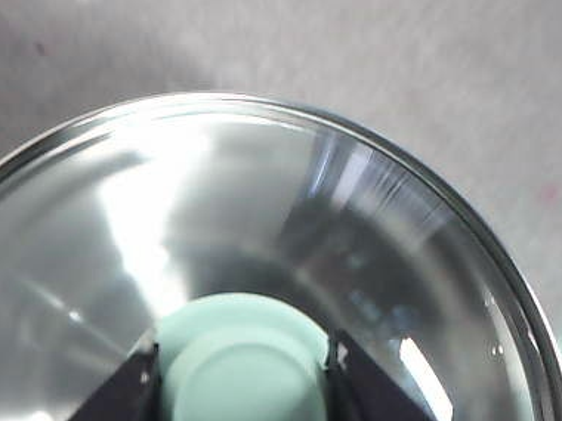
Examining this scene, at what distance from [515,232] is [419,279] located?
0.19 meters

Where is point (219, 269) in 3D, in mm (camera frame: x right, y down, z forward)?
(-16, 16, 179)

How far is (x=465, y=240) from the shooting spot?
0.582 feet

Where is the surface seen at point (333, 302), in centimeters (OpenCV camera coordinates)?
(1.4, 2.5, 18.4)

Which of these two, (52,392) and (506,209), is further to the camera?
(506,209)

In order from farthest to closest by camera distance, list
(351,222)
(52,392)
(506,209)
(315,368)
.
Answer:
(506,209) → (351,222) → (52,392) → (315,368)

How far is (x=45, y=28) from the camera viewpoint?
13.36 inches

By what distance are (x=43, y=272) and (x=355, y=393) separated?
3.77 inches

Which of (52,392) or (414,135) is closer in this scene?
(52,392)

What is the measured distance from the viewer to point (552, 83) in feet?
1.23

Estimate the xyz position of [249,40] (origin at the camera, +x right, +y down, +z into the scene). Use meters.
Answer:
(-0.017, -0.091, 0.356)

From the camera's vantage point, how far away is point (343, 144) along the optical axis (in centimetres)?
18.0

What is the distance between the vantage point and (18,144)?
0.32m

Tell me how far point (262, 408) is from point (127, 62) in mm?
268

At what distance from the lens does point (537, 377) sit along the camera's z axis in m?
0.17

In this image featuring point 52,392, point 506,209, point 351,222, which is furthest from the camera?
point 506,209

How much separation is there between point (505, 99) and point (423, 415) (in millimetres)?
307

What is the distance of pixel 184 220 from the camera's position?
0.572 ft

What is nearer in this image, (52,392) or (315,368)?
(315,368)

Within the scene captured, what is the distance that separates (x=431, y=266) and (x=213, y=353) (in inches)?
3.37

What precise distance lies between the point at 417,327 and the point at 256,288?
4.4 centimetres

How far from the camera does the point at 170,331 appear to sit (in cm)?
11.9

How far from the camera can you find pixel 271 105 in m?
0.18
